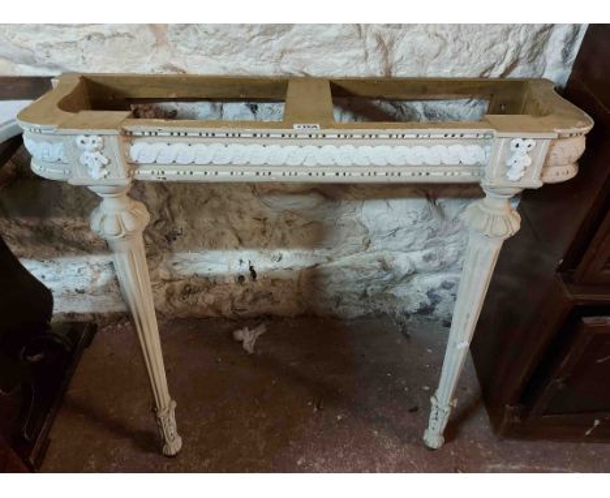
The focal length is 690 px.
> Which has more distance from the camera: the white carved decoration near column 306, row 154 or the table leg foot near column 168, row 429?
the table leg foot
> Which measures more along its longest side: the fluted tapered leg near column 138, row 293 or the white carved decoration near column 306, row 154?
the white carved decoration
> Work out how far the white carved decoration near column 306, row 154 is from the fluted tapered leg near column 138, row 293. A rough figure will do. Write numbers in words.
fifty-one centimetres
